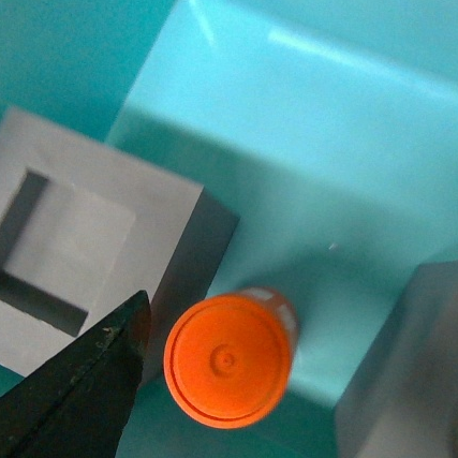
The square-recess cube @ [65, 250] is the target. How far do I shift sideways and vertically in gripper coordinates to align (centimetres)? Go 9.7 centimetres left and 3.4 centimetres down.
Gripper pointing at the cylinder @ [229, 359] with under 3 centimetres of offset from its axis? No
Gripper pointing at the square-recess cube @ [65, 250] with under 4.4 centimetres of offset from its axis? No
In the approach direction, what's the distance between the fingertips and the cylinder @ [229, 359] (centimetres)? 2.6 centimetres in the pointing direction.
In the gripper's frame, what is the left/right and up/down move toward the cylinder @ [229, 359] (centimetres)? Move the gripper 2.6 centimetres left and 5.1 centimetres down.
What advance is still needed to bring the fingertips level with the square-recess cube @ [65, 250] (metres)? 0.066 metres or so.
